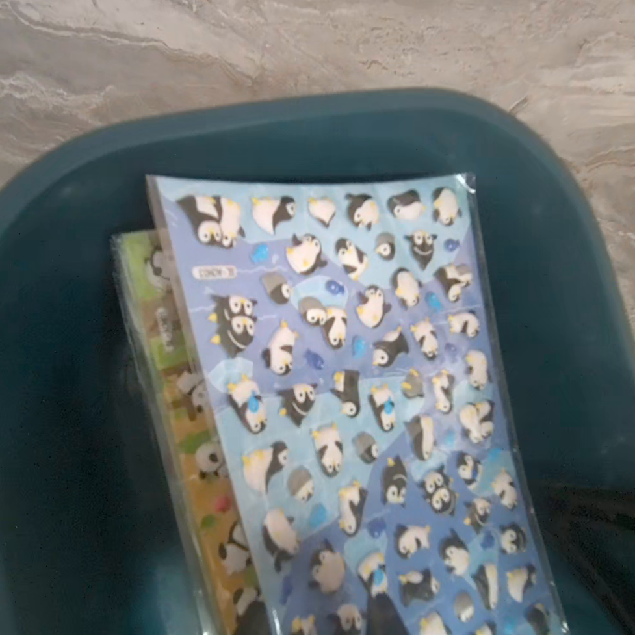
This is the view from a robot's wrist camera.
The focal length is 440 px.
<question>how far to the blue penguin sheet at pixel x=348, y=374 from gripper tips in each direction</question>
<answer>0.8 centimetres to the right, 3.2 centimetres up, 4.5 centimetres forward</answer>
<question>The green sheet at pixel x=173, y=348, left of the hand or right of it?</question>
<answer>Left</answer>
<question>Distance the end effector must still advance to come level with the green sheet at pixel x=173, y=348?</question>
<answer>Around 4.1 centimetres</answer>
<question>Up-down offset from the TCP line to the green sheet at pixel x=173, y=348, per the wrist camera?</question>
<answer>4.1 centimetres up</answer>
